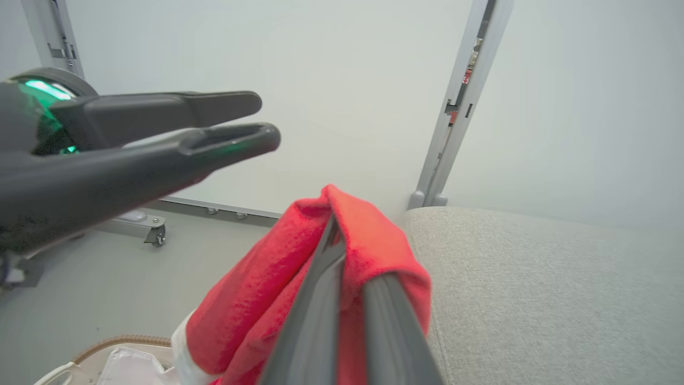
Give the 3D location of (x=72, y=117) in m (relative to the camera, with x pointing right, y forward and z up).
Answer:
(-0.111, 0.104, 0.031)

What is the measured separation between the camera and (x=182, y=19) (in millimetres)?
595

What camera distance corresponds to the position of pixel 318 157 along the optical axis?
746 millimetres

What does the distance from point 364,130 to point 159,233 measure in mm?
652

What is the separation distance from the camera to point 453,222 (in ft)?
1.45

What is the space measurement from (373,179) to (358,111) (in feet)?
0.66

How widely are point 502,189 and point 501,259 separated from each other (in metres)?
0.47

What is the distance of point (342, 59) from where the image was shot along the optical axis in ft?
2.03

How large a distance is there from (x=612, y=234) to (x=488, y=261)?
293 millimetres

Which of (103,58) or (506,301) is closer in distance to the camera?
(506,301)

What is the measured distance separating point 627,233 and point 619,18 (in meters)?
0.46

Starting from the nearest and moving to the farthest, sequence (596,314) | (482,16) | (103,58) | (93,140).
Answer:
(93,140) < (596,314) < (482,16) < (103,58)

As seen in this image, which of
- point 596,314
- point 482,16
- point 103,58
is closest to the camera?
point 596,314

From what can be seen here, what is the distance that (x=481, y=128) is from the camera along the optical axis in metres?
0.67

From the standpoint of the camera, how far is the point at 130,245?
0.75 meters

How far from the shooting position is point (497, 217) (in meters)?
0.47

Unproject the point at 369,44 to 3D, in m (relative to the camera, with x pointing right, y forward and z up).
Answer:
(0.066, 0.598, 0.339)

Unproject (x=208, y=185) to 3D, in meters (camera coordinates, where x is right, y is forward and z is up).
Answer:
(-0.415, 0.818, 0.019)

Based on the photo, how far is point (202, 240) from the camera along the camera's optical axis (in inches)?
31.72

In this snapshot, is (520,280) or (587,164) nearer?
(520,280)

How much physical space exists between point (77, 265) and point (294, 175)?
24.67 inches

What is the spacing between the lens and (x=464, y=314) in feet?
0.97
